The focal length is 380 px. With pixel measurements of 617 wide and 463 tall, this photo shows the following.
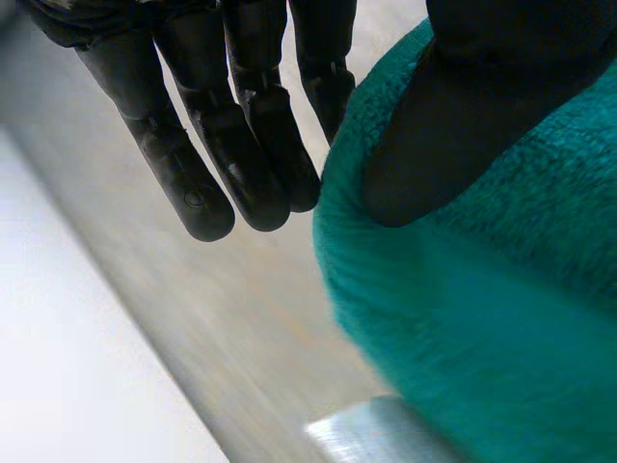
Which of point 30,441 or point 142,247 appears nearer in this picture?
point 30,441

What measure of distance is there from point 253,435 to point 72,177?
58.4cm

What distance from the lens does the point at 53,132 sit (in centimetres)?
74.2

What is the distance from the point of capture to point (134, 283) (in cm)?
69.3

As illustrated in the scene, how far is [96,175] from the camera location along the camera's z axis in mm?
710

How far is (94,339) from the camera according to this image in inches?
25.33

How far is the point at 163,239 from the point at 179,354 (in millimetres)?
206

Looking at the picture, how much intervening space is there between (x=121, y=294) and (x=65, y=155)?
0.976ft

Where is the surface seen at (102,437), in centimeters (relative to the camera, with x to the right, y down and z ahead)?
(-31.6, 31.1, 57.4)

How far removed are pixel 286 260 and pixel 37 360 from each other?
41.9cm

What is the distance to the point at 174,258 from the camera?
66.6 cm

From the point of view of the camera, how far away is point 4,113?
788 mm

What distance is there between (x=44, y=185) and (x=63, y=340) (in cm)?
32.8

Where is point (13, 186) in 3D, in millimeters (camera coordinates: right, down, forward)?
(-565, -92, 717)

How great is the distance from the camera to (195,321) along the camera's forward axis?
2.159ft

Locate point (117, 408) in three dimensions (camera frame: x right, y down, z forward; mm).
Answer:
(-309, 280, 603)

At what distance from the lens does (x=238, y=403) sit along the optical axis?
0.62 meters

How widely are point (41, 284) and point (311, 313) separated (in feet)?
1.54

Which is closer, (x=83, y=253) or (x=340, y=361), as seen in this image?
(x=340, y=361)

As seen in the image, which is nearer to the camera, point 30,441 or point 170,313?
point 30,441

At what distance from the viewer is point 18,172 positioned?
2.418 feet
